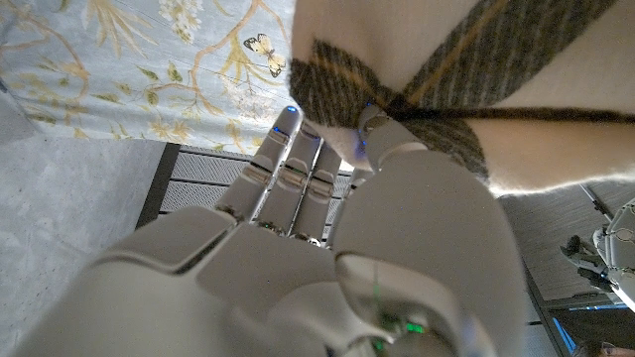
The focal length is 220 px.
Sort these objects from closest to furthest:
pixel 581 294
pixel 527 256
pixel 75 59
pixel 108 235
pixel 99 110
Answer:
pixel 75 59, pixel 99 110, pixel 108 235, pixel 581 294, pixel 527 256

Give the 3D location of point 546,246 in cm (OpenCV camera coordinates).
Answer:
(168.6, 41.8, 165.5)

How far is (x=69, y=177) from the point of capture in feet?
2.275

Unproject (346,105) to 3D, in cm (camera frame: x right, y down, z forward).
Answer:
(1.3, -3.9, 11.5)

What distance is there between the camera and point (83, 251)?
2.587 ft

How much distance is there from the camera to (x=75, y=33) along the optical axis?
0.394 meters

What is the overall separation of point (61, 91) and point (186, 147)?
39.59 inches

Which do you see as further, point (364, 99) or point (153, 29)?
point (153, 29)

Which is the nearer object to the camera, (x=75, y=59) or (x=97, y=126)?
(x=75, y=59)

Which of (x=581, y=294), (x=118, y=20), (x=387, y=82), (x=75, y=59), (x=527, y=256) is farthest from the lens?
(x=527, y=256)

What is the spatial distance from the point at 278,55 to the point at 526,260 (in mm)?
2317

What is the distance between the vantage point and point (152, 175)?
125.0cm

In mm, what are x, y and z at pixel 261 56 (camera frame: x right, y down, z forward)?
(-119, -240, 439)

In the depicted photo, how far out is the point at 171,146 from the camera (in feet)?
4.607

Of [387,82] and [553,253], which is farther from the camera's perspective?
[553,253]

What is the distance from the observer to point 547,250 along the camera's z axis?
164.8cm

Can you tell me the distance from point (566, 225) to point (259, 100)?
2188 mm

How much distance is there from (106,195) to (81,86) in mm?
576

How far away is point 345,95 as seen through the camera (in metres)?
0.113

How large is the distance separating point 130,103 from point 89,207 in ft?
1.788

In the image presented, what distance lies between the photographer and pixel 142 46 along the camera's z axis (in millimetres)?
416

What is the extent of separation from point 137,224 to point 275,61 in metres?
1.170

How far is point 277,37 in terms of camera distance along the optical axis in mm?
415
